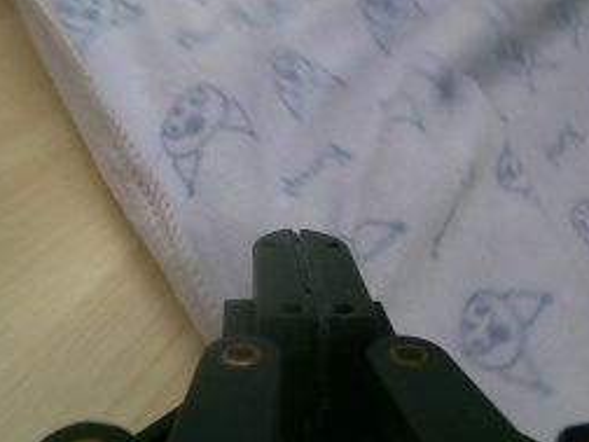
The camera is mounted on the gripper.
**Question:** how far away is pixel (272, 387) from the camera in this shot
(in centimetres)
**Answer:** 6.4cm.

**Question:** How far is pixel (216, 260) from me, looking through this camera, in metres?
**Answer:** 0.102m.

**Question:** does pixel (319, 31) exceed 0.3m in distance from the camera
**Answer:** No.

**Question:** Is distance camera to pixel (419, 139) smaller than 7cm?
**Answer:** No.

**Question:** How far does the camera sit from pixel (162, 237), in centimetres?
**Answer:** 9.8cm.

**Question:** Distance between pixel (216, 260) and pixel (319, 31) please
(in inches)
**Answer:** 4.0in.

